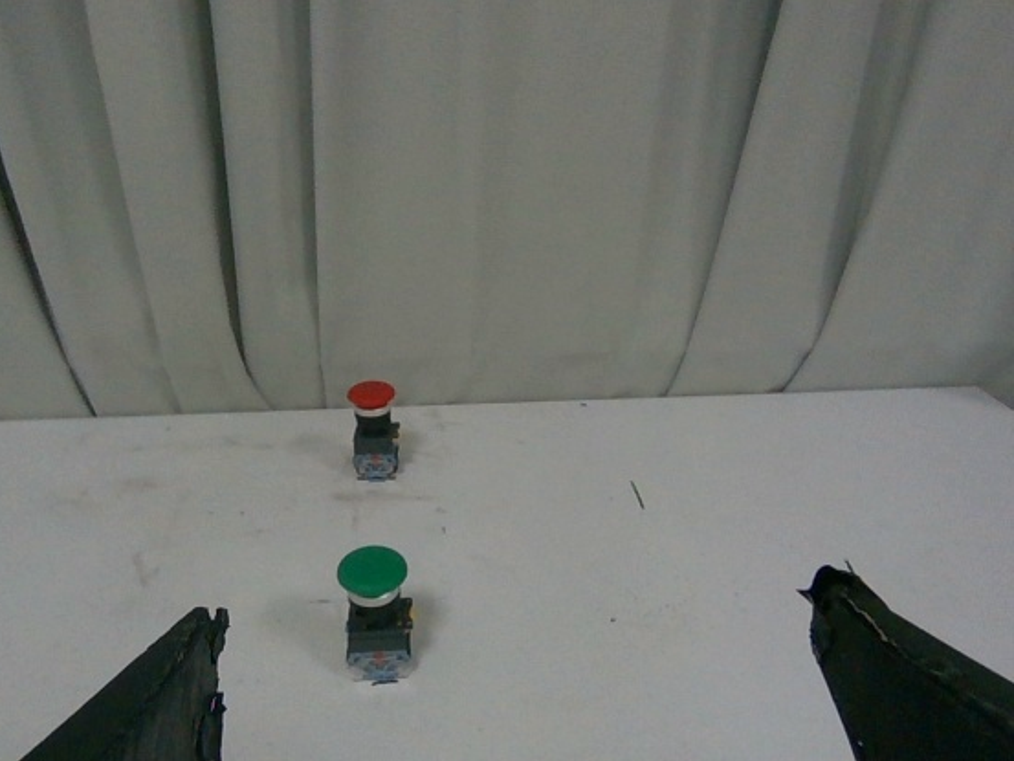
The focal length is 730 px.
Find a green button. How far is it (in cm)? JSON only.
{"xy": [373, 571], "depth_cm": 39.8}
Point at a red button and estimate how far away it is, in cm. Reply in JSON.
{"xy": [373, 393], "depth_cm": 58.3}
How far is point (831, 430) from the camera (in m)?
0.661
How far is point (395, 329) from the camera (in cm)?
65.4
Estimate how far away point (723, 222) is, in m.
0.604
